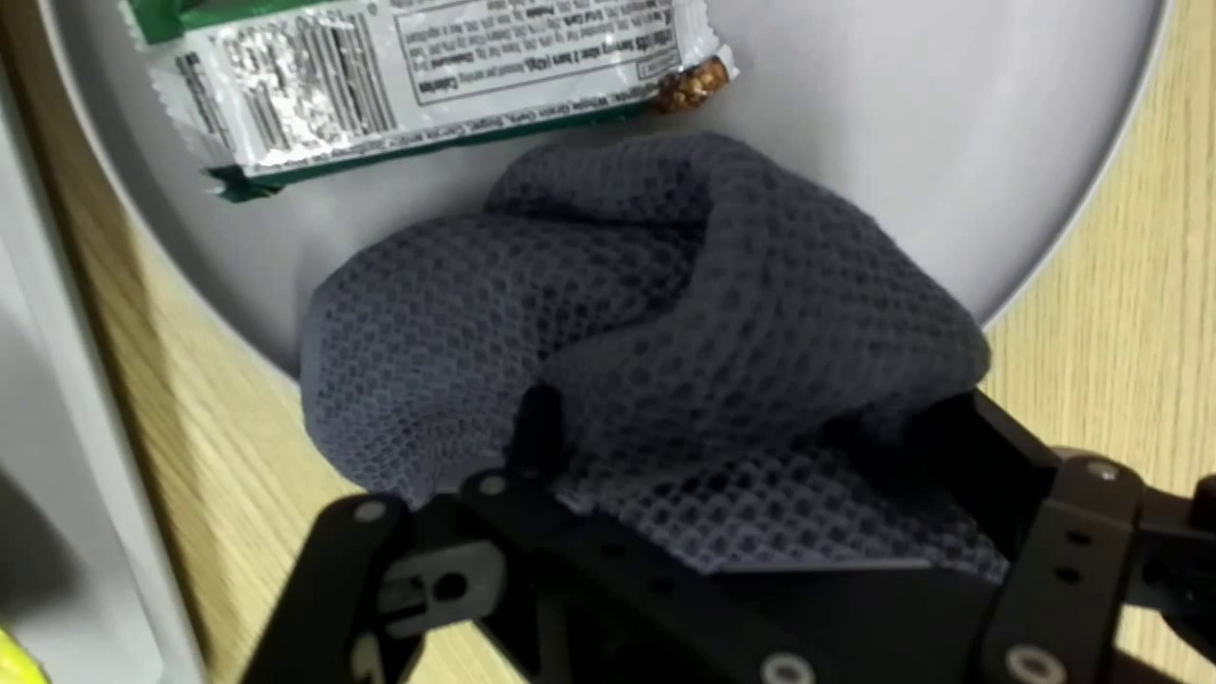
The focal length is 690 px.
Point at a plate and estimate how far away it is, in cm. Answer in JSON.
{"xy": [943, 105], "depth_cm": 19.2}
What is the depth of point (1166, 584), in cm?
11.0
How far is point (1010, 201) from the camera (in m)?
0.20
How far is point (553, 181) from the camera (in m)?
0.16
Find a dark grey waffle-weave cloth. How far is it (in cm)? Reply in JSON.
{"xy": [665, 281], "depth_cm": 14.2}
